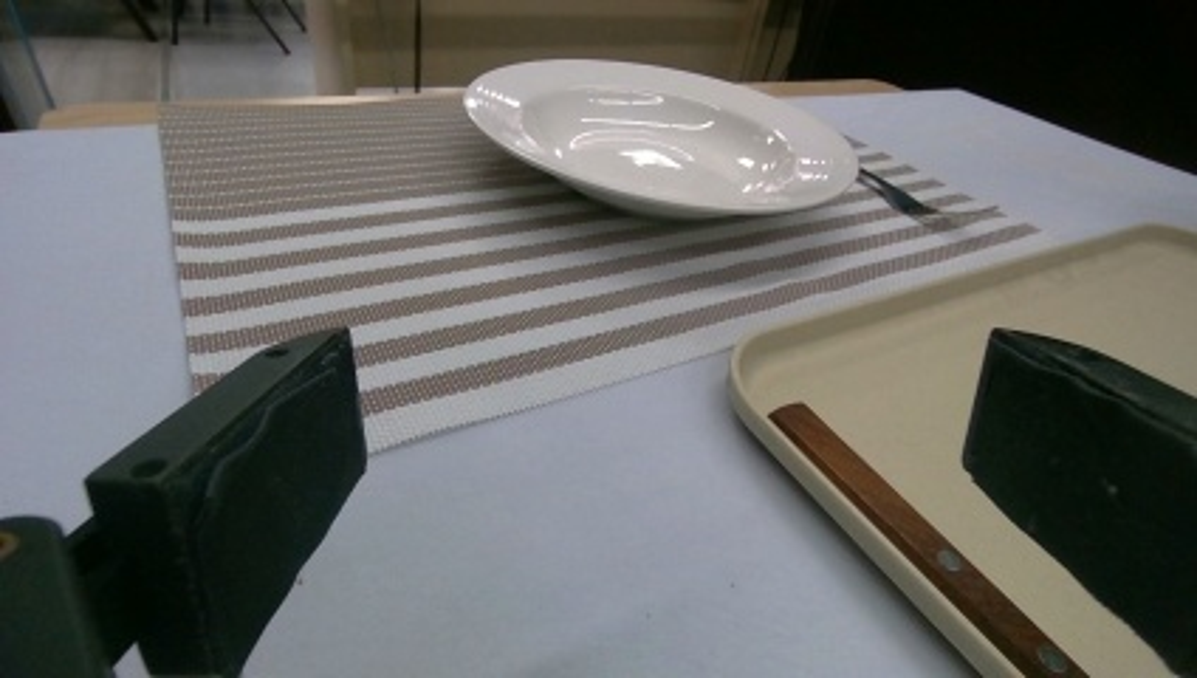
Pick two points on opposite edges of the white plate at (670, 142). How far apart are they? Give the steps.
Real span ~ 20.0 cm
Edge pixels: (463, 102), (853, 180)
Span in the image = sqrt((853 - 463)**2 + (180 - 102)**2) = 398 px
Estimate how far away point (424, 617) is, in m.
0.142
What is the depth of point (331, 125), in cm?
35.7
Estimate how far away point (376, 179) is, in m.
0.309
